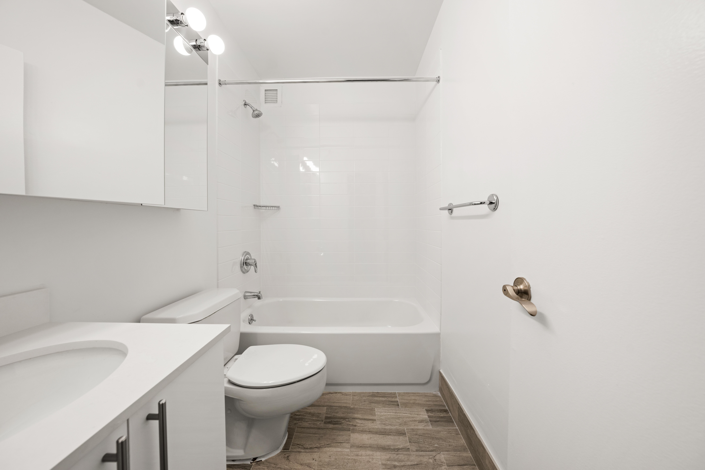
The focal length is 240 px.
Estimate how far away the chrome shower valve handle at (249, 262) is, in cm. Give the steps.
Edge pixels: (246, 251), (246, 273)
Physical size ≈ 18.6 cm
Size in the image = 273 − 251 = 22 px
Depth = focal length × physical size / size in the image = 240 × 18.6 / 22 = 202.9 cm
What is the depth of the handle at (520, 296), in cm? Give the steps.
Edge pixels: (502, 286), (536, 312)
Physical size ≈ 11.5 cm
Size in the image = √((536 − 502)² + (312 − 286)²) = 43 px
Depth = focal length × physical size / size in the image = 240 × 11.5 / 43 = 64.2 cm
